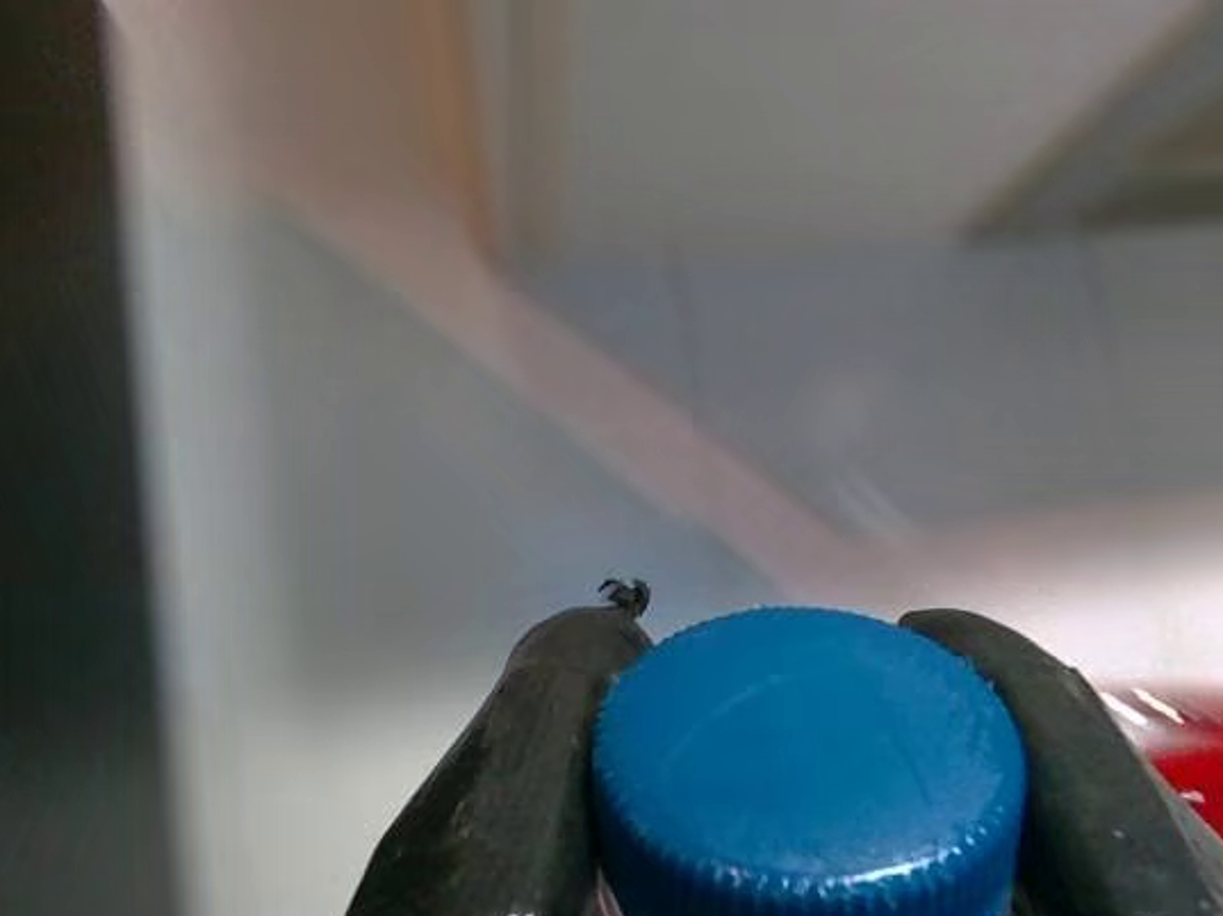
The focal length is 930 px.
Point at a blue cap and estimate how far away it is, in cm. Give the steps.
Position in the image: (811, 773)
Opposite edges: (597, 815), (1019, 815)
Span in pixels = 1019 - 597 = 422 px
Physical span ≈ 2.8 cm
Depth = focal length × physical span / span in pixels = 930 × 2.8 / 422 = 6.2 cm
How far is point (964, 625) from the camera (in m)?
0.08
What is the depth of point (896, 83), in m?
0.38
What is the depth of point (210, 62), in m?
0.50
